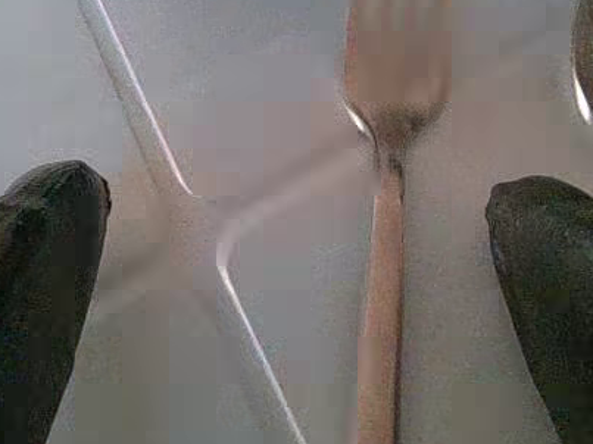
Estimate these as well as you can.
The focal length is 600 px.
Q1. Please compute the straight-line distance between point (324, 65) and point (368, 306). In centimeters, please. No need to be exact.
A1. 6 cm

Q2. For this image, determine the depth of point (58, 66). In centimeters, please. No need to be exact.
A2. 14 cm

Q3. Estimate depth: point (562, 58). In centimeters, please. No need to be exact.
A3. 13 cm

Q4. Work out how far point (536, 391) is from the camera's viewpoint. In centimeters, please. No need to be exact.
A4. 9 cm

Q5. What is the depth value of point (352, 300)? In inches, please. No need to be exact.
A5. 4 in

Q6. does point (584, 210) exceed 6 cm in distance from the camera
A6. yep

